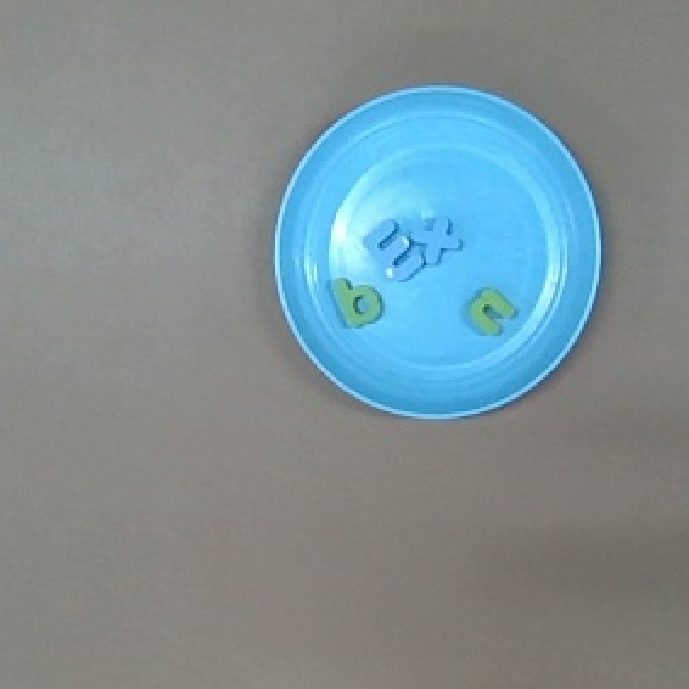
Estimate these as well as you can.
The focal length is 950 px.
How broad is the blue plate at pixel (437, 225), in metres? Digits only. 0.198
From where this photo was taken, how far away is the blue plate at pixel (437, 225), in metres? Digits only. 0.591
